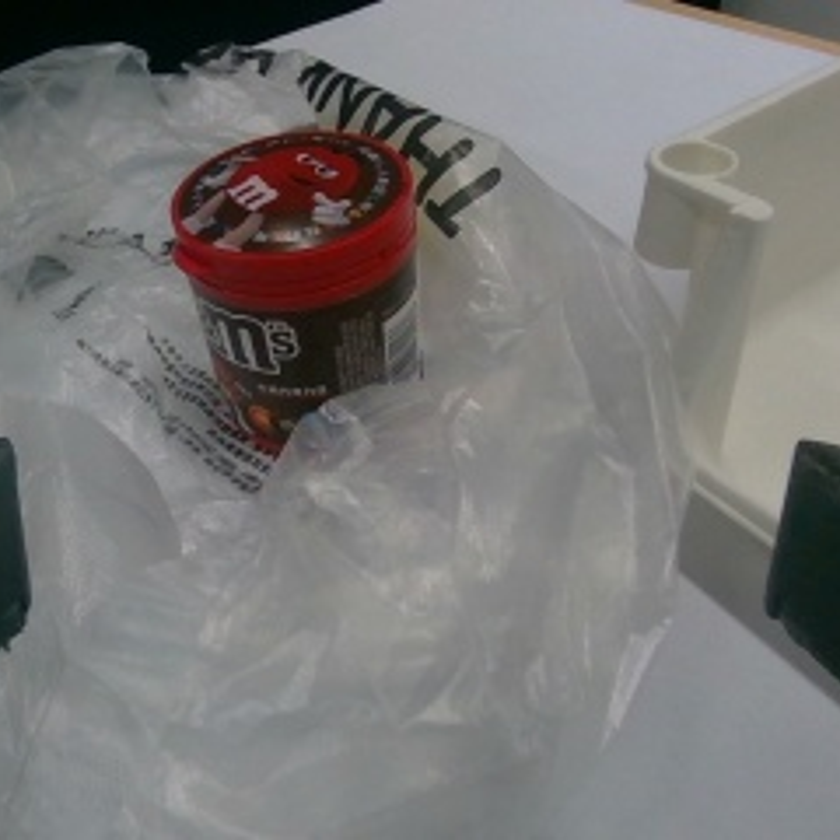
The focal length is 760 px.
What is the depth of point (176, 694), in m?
0.15
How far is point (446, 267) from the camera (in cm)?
23.3
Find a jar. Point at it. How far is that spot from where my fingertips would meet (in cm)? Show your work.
Where the fingertips would meet: pixel (387, 463), depth ≈ 11.2 cm
Jar: pixel (299, 292), depth ≈ 18.4 cm
Forward = object depth − fingertip depth = 18.4 − 11.2 = 7.2 cm
Right of the fingertips ≈ -1.6 cm
Down from the fingertips ≈ -3.7 cm
Total distance = √(forward² + right² + down²) = √(7.2² + (-1.6)² + (-3.7)²) = 8.3 cm
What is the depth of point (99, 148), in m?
0.33
